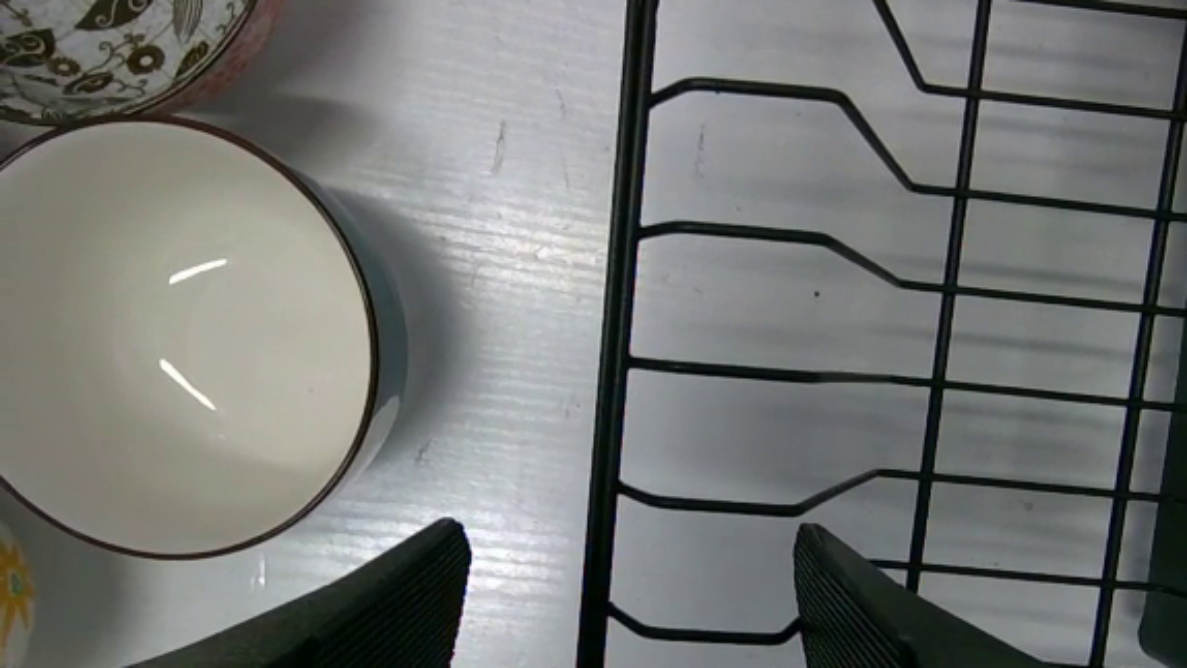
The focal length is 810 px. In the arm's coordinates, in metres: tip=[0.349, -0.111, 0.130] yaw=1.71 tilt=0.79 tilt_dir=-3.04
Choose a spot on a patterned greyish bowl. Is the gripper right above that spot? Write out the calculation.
Patterned greyish bowl: at (116, 27)
Where the gripper would land: (632, 459)
Gap right in the picture ~ -0.157 m
Gap up in the picture ~ 0.133 m
Picture right, in the arm's axes = (cos(yaw), sin(yaw)) = (cos(1.71), sin(1.71)) = (-0.139, 0.990)
Picture up, in the arm's axes = (-sin(yaw), cos(yaw)) = (-0.990, -0.139)
Move = gap right * picture right + gap up * picture up = -0.157 * (-0.139, 0.990) + 0.133 * (-0.990, -0.139) = (-0.110, -0.174) m
New position = tip + move = (0.349, -0.111) + (-0.110, -0.174) = (0.239, -0.285) m
Distance to move = sqrt((-0.110)**2 + (-0.174)**2) = 0.206 m
Lined up (within 0.02 m)? 0.206 >= 0.02, so no
